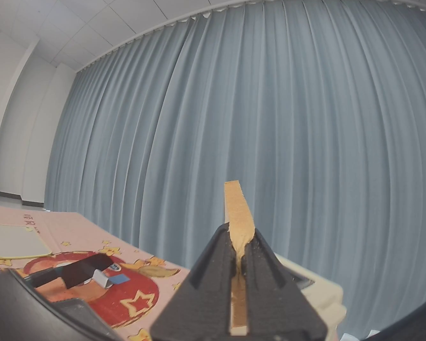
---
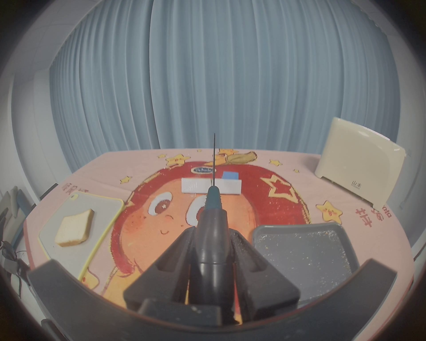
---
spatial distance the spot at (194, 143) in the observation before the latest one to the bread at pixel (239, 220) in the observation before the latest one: 1.12 metres
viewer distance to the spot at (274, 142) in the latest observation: 0.84 metres
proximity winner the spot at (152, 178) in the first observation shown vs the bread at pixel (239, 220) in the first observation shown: The bread at pixel (239, 220) in the first observation shown
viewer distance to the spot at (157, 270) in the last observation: 0.04 metres
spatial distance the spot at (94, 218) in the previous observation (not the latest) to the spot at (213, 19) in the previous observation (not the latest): 2.45 metres
